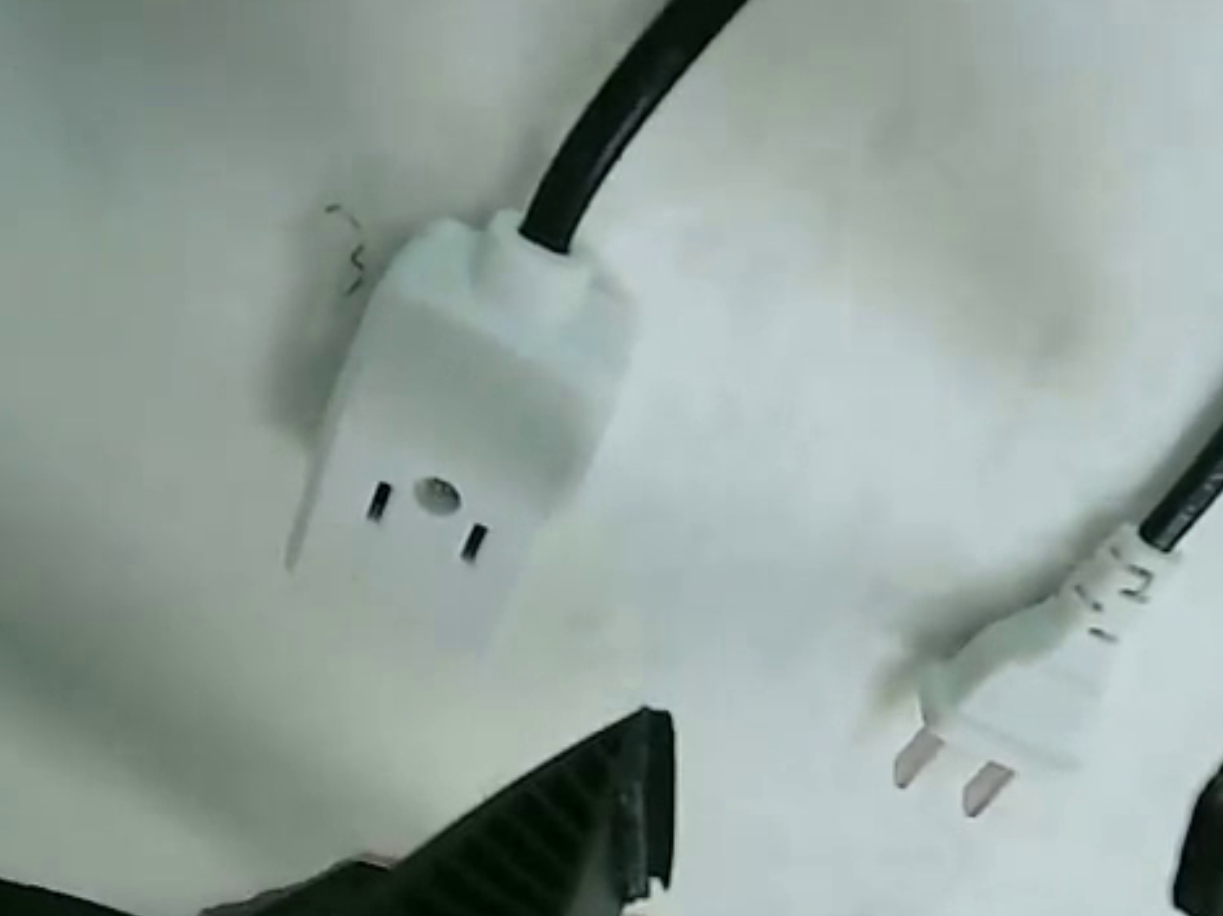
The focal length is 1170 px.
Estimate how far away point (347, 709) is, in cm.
19.8
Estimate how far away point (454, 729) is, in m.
0.197
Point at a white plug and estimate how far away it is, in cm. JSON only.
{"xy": [474, 399], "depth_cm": 12.6}
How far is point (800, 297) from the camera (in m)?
0.134
